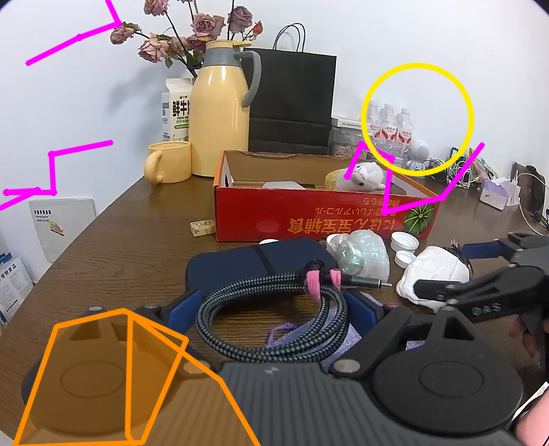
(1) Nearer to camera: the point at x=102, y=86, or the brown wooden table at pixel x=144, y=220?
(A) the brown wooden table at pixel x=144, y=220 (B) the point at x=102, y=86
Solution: (A) the brown wooden table at pixel x=144, y=220
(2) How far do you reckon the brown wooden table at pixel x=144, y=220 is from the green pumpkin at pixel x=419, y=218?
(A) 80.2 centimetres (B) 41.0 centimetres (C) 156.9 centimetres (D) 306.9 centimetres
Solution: (B) 41.0 centimetres
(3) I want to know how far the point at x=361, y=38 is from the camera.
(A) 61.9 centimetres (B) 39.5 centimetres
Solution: (A) 61.9 centimetres
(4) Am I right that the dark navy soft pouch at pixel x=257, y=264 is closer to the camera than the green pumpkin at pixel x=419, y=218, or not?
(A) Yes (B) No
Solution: (A) Yes
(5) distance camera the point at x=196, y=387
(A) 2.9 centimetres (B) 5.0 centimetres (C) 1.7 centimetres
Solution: (B) 5.0 centimetres
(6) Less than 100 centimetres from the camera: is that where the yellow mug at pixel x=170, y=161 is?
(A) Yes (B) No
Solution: (A) Yes
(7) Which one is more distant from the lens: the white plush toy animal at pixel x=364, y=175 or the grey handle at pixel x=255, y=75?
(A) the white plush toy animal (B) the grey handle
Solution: (B) the grey handle
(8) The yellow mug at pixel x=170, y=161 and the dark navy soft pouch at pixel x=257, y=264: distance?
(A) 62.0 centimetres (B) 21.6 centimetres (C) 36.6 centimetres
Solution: (C) 36.6 centimetres
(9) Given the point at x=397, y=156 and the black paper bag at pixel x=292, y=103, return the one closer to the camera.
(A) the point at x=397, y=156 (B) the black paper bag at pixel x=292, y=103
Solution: (B) the black paper bag at pixel x=292, y=103
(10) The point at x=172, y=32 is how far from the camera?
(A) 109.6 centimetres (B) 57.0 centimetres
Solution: (B) 57.0 centimetres
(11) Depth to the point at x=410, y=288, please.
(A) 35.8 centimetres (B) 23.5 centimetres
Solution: (B) 23.5 centimetres
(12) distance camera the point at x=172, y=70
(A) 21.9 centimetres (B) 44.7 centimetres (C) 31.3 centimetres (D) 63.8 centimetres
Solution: (D) 63.8 centimetres
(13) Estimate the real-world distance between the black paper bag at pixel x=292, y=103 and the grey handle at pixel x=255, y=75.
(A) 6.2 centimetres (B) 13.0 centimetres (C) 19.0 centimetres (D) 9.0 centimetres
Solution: (C) 19.0 centimetres
